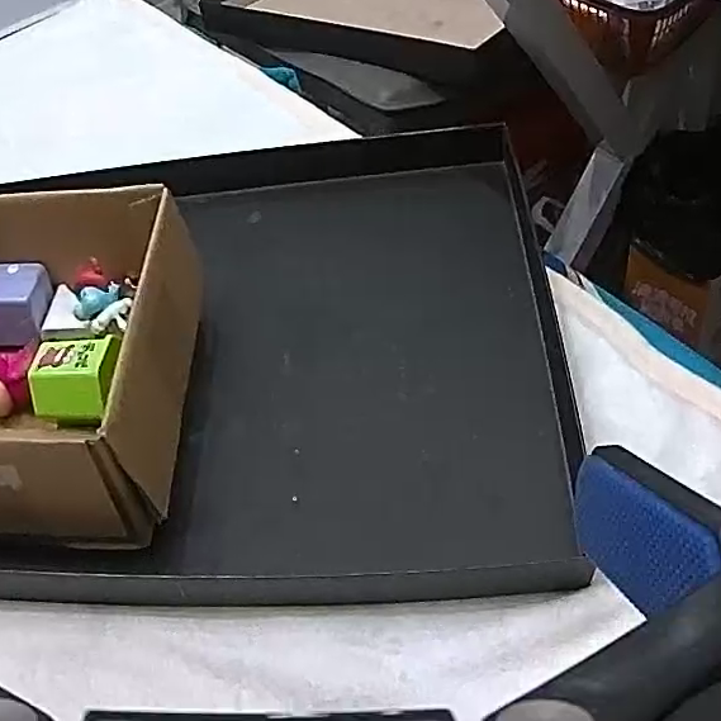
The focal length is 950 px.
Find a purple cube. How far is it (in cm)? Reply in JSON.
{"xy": [13, 294], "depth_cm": 58.8}
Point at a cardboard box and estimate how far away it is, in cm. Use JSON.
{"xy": [98, 488], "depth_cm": 44.3}
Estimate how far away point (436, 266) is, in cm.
62.7
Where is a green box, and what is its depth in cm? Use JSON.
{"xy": [76, 369], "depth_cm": 52.9}
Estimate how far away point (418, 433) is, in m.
0.527
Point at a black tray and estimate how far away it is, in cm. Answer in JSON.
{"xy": [379, 437], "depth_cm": 53.1}
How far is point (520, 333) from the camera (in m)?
0.572
